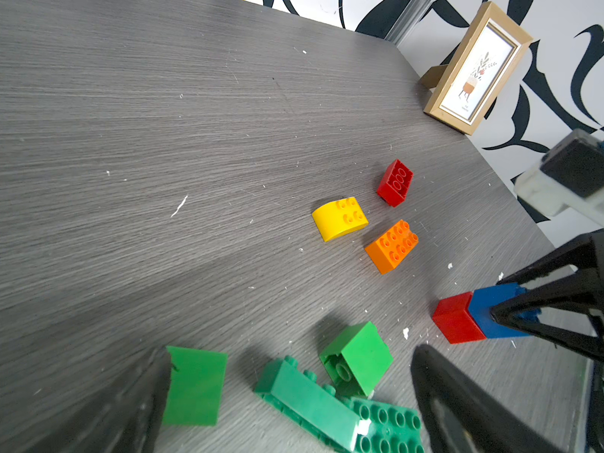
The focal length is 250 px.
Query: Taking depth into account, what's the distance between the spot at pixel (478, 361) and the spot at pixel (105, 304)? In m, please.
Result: 0.364 metres.
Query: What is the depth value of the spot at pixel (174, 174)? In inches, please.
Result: 8.4 inches.
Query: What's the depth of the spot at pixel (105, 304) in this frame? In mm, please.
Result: 152 millimetres.
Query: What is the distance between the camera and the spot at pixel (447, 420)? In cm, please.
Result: 8.5 centimetres.
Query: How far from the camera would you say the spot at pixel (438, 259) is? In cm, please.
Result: 34.9 centimetres.
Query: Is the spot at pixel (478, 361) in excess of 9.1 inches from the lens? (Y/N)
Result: Y.
